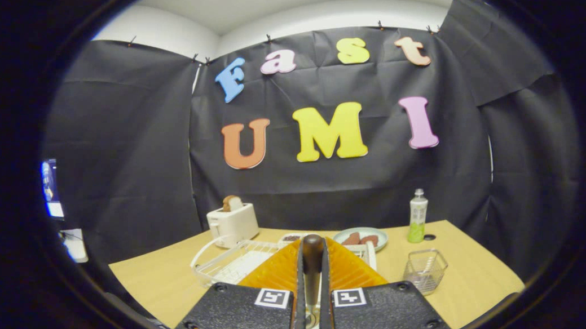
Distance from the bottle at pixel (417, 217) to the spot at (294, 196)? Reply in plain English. The distance is about 0.600m.
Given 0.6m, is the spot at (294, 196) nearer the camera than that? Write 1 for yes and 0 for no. 0
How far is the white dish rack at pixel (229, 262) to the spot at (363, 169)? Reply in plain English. 0.717m or so.
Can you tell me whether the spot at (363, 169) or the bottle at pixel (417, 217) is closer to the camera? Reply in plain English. The bottle at pixel (417, 217) is closer.
